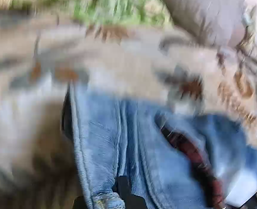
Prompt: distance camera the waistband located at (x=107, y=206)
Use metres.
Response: ~0.080 metres.

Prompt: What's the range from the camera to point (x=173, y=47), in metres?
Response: ~0.445 metres.

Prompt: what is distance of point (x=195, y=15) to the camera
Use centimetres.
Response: ~48.7 centimetres.

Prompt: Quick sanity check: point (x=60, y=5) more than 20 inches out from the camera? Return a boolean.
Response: False

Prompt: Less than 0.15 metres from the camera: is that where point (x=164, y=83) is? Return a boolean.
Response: False

